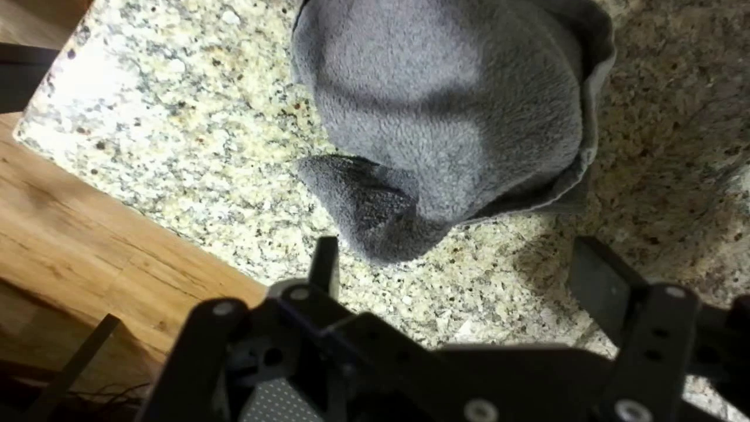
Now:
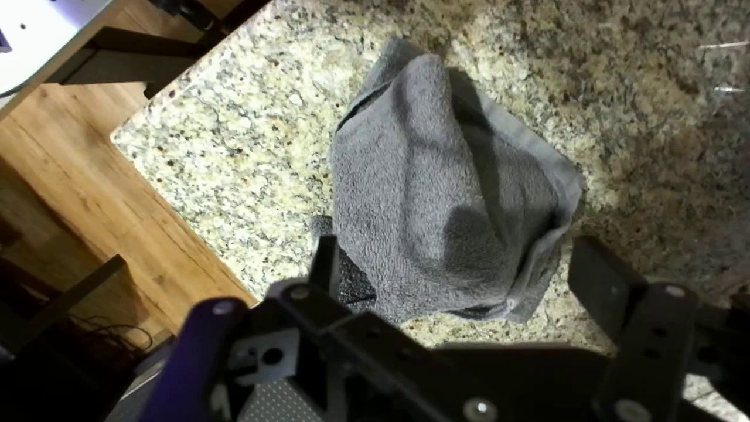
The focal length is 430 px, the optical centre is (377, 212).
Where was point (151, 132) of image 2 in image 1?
[62, 112]
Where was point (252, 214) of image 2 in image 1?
[224, 181]
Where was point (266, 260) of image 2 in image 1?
[258, 233]
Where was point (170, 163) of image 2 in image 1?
[100, 145]
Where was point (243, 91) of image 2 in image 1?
[161, 24]
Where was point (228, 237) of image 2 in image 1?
[204, 218]
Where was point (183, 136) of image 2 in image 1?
[104, 106]
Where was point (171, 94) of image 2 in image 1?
[70, 54]
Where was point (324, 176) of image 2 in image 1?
[296, 107]
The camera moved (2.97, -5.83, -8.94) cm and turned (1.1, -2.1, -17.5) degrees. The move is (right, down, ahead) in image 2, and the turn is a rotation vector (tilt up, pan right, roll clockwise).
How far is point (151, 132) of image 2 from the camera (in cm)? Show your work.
Same point in image 1: (62, 112)
Lens distortion: small
With the camera's turn undone = (62, 112) rotated by (-1.1, 2.1, 17.5) degrees = (129, 38)
Parallax in y = 38 - 132 = -94 px
Pixels from centre = 38 - 212 = -174 px
Depth = (focal length * move down - pixels from centre * move ahead) / parallax = (430 * (-5.83) - (-174) * (-8.94)) / (-94) = (-2506.9 - 1555.56) / (-94) = -4062.46 / (-94) = 43.2 cm
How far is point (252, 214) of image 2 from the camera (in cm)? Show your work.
Same point in image 1: (224, 181)
Lens distortion: small
With the camera's turn undone = (224, 181) rotated by (-1.1, 2.1, 17.5) degrees = (256, 148)
Parallax in y = 148 - 214 = -66 px
Pixels from centre = 148 - 212 = -64 px
Depth = (focal length * move down - pixels from centre * move ahead) / parallax = (430 * (-5.83) - (-64) * (-8.94)) / (-66) = (-2506.9 - 572.16) / (-66) = -3079.06 / (-66) = 46.7 cm
